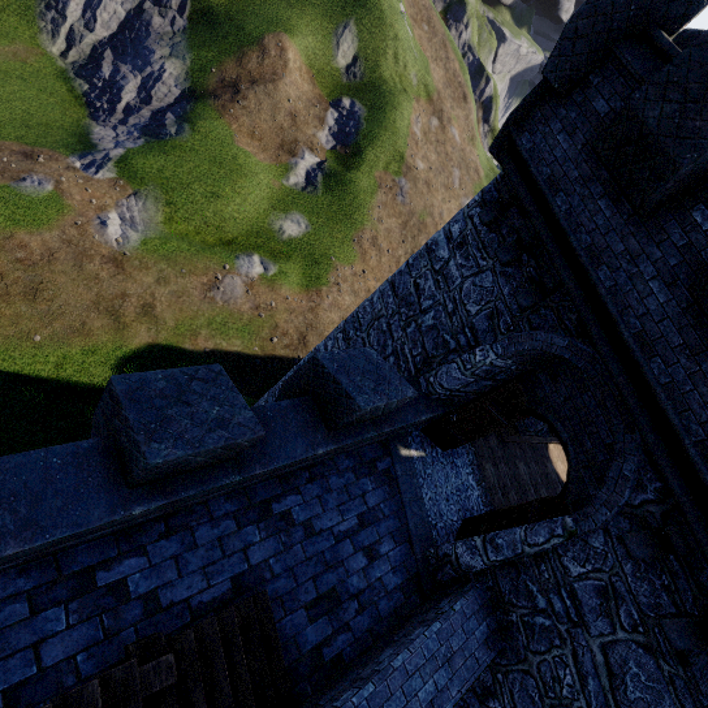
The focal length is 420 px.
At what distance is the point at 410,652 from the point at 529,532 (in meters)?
2.53

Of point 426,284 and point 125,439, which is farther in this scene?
point 426,284

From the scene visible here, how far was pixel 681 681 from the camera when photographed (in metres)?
4.98

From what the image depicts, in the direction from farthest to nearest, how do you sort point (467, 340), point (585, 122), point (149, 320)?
point (149, 320), point (467, 340), point (585, 122)

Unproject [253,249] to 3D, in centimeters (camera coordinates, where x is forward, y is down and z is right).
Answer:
(2525, -628, -607)

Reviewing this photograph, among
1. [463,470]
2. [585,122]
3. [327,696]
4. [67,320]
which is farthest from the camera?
[67,320]

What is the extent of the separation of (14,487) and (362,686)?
473cm

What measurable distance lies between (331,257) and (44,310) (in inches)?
629

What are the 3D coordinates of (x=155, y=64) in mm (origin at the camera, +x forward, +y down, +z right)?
(28817, -19659, -13501)

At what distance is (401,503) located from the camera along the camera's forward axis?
27.3 feet

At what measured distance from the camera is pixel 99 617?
4793 millimetres

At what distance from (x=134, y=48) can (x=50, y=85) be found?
20.6ft

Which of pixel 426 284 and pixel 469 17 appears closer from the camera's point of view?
pixel 426 284

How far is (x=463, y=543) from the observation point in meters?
7.47

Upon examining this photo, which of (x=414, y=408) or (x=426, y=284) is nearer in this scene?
(x=414, y=408)

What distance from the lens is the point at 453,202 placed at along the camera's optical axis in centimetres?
3724

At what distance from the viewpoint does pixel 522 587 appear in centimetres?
668

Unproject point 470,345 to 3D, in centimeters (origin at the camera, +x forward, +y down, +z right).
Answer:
(821, -15, 229)

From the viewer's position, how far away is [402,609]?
7168mm

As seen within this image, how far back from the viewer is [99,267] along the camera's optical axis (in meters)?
19.0

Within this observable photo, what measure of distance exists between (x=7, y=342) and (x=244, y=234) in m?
13.7

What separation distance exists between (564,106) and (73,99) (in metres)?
31.5

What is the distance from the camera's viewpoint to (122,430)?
4.53 m
